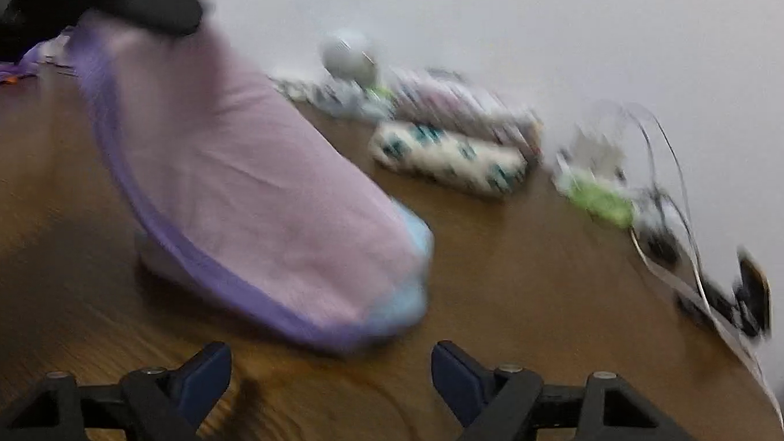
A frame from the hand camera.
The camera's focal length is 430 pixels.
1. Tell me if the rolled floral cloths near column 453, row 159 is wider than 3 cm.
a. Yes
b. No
a. Yes
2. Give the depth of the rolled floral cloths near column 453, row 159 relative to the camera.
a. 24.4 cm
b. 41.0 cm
b. 41.0 cm
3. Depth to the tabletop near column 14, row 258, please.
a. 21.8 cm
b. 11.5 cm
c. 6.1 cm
a. 21.8 cm
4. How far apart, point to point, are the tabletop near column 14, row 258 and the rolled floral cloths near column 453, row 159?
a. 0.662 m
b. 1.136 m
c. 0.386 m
c. 0.386 m
